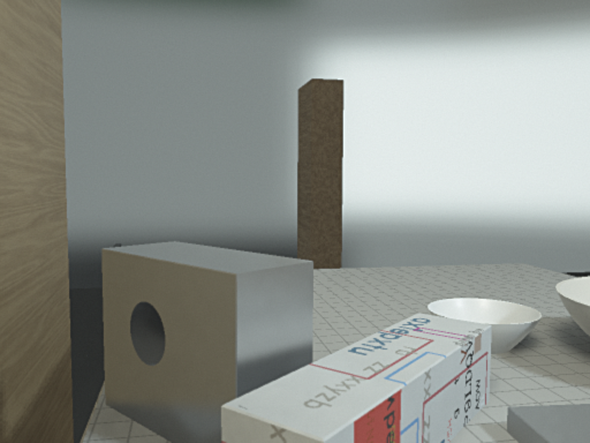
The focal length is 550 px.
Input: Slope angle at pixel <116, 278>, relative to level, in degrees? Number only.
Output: 90
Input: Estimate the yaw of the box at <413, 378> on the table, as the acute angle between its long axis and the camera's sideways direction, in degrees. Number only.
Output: 53
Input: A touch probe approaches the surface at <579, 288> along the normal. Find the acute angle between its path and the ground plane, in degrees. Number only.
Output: 26
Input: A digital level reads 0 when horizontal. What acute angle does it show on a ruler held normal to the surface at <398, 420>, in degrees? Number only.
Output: 0
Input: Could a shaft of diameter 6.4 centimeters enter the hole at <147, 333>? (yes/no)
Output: No
